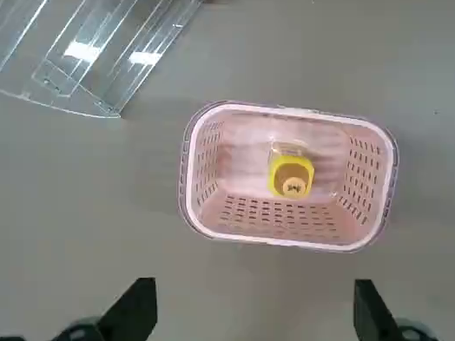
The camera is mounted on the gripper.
Question: Would a 5.9 inches slot accommodate the pink basket widthwise? Answer yes or no.
Answer: No

Question: How far away does the yellow drink sit from the point where this was shot? Tell me briefly.
Answer: About 18.1 inches from the camera.

Question: Depth to the pink basket, please. Tell me briefly.
Answer: Somewhere near 20.7 inches.

Question: So how long's the pink basket? Tell me briefly.
Answer: I'd guess 11.8 inches.

